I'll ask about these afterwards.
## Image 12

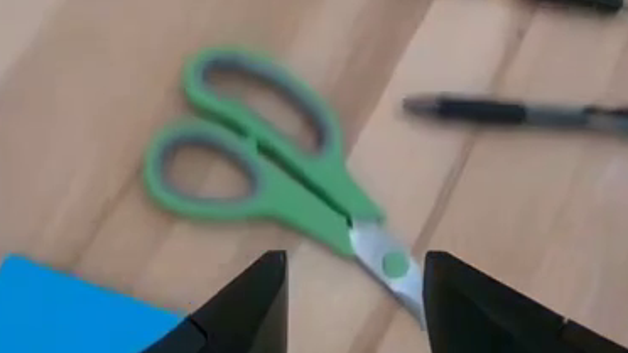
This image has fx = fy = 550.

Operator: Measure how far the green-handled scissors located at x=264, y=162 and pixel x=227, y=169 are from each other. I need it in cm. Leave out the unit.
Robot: 1.7
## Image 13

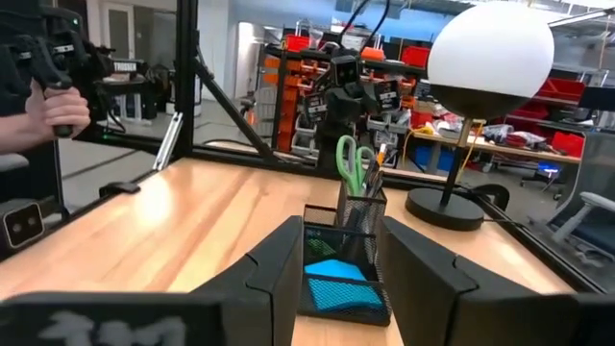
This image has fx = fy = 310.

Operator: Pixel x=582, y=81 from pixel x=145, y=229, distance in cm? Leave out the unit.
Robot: 590.6
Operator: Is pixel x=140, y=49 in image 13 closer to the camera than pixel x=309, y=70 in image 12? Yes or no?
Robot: No
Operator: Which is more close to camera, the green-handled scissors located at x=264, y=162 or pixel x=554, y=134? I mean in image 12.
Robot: green-handled scissors located at x=264, y=162
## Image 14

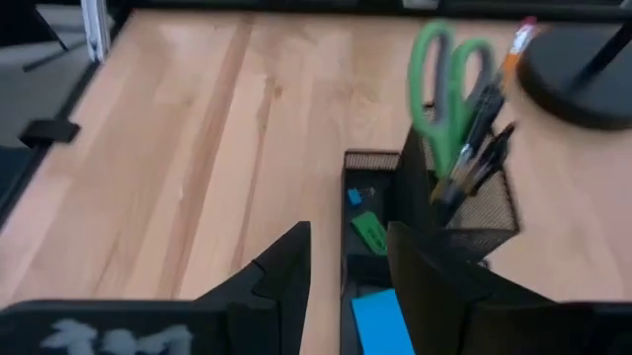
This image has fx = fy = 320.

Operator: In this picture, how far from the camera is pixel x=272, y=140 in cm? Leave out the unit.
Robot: 34.1
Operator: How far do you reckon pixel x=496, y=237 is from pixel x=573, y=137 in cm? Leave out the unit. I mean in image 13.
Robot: 243.2
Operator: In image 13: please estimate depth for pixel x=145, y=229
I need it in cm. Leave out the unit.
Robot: 43.6
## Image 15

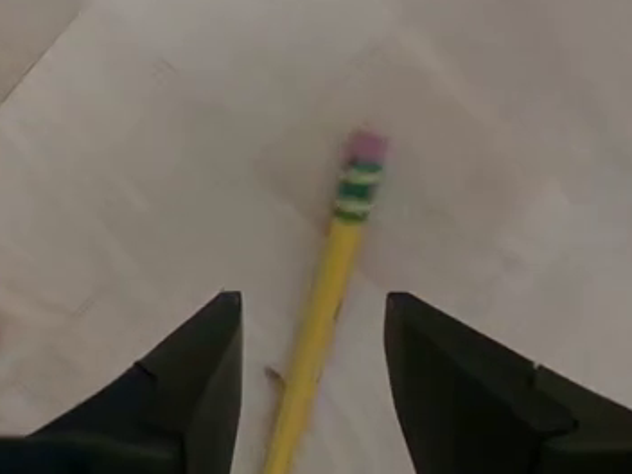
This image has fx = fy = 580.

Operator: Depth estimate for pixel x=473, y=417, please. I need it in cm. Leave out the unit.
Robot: 7.4
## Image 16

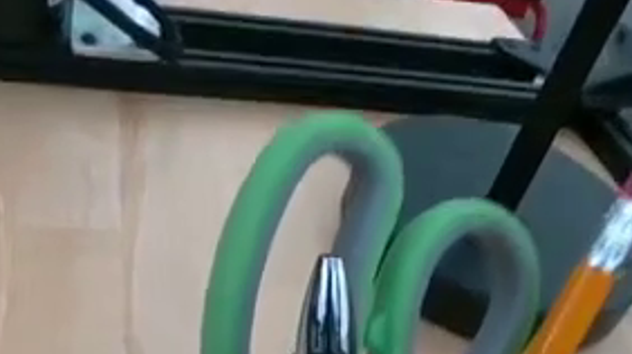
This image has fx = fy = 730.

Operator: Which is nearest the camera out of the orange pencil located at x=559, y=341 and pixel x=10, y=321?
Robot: orange pencil located at x=559, y=341
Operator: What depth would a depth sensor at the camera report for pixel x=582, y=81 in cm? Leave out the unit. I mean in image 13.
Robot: 440.0
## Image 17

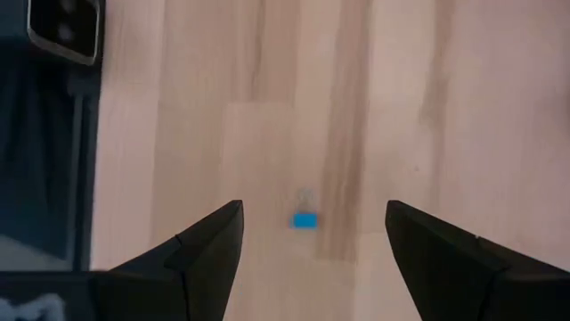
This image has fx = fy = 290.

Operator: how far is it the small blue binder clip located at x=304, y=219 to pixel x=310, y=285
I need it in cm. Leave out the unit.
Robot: 4.5
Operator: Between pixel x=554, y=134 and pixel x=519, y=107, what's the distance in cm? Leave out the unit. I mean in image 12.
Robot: 2.3
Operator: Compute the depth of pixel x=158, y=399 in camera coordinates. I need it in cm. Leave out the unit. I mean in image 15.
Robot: 6.4
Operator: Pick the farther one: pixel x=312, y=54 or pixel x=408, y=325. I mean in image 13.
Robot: pixel x=312, y=54
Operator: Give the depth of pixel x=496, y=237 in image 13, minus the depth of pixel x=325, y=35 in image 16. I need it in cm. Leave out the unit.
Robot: 8.9
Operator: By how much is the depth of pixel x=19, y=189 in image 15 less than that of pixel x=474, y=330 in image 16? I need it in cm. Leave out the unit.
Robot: 18.6
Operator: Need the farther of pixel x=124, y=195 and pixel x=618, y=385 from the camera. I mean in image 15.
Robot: pixel x=618, y=385
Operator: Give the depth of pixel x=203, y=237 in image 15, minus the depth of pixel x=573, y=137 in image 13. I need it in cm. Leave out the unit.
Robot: -218.0
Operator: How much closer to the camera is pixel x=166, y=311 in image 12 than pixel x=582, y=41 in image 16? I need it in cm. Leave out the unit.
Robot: 11.6
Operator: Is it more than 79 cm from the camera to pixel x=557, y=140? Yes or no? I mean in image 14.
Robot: No
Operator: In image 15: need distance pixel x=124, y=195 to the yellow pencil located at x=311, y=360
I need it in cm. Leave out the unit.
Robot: 6.1
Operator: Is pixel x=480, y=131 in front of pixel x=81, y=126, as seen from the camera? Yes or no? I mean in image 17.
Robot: Yes
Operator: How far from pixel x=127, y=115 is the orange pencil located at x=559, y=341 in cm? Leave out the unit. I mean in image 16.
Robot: 29.9
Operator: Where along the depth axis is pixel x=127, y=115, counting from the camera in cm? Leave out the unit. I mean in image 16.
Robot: 39.4
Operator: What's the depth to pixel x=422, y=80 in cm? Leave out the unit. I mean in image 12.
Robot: 24.8
